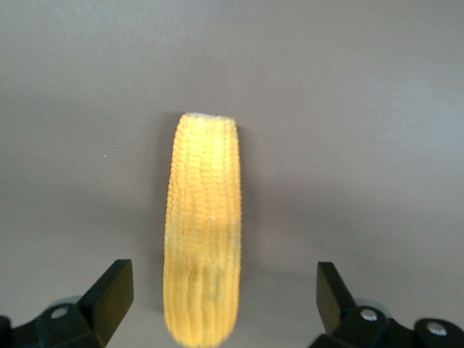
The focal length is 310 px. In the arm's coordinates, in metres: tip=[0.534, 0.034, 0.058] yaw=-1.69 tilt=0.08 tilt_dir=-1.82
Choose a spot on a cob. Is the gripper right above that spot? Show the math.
Cob: at (202, 235)
Spot straight below the gripper: (226, 247)
Offset right in the picture ~ -0.014 m
Offset up in the picture ~ 0.009 m
Picture right, in the arm's axes = (cos(yaw), sin(yaw)) = (cos(-1.69), sin(-1.69)) = (-0.119, -0.993)
Picture up, in the arm's axes = (-sin(yaw), cos(yaw)) = (0.993, -0.119)
Move = offset right * picture right + offset up * picture up = -0.014 * (-0.119, -0.993) + 0.009 * (0.993, -0.119) = (0.011, 0.013) m
New position = tip + move = (0.534, 0.034) + (0.011, 0.013) = (0.545, 0.047) m
Distance to move = sqrt(0.011**2 + 0.013**2) = 0.017 m
Lined up (within 0.02 m)? 0.017 < 0.02, so yes
